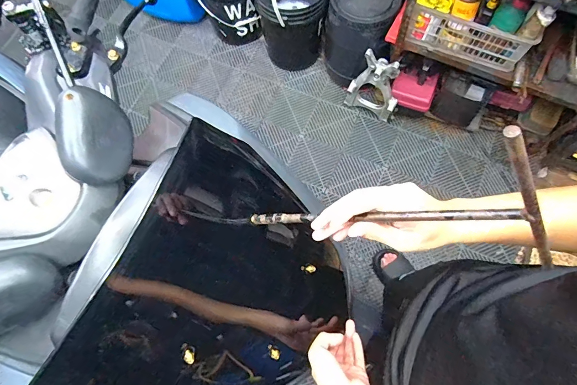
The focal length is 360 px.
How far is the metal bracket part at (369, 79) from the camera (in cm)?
146.7
